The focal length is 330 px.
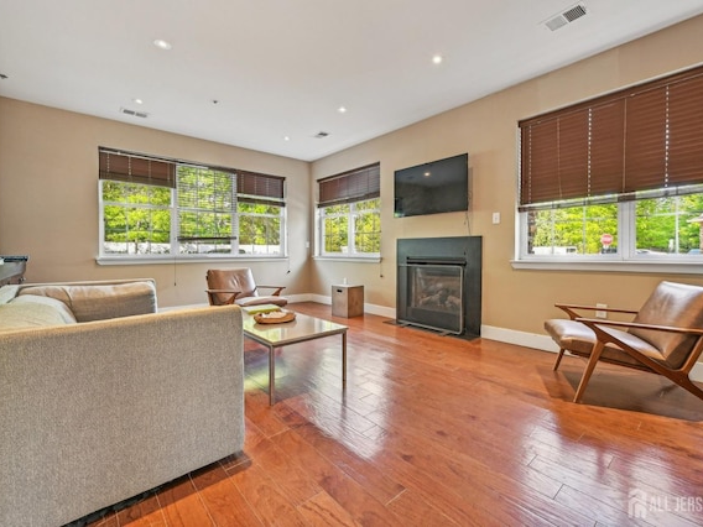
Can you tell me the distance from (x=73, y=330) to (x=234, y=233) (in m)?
4.72

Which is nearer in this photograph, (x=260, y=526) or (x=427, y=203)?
(x=260, y=526)

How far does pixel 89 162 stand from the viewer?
450 centimetres

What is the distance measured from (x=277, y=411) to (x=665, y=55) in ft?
13.2

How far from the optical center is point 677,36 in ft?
8.27

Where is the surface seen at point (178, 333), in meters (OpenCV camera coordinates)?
(-0.71, 0.29, 1.40)

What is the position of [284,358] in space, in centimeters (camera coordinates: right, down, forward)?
(-63, 90, 317)

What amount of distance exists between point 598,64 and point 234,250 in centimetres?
532

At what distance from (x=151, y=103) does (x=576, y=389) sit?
17.2 feet

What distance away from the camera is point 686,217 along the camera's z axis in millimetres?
2606

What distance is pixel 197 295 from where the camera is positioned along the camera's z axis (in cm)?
538

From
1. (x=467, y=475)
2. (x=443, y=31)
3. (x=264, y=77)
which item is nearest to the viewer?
(x=467, y=475)

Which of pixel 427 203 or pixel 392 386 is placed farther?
pixel 427 203

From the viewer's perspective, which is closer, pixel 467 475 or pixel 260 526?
pixel 260 526

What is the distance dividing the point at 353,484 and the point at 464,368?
67.8 inches

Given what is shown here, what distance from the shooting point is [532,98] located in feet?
11.1

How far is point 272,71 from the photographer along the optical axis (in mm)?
3336

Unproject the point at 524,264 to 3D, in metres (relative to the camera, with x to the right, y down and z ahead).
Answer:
(1.84, 0.01, 3.46)

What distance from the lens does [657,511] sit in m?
1.28

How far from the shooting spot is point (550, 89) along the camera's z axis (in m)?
3.25

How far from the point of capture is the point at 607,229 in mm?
3019

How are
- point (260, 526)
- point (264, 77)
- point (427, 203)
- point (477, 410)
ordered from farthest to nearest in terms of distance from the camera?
1. point (427, 203)
2. point (264, 77)
3. point (477, 410)
4. point (260, 526)

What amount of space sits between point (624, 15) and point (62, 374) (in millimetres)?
4001
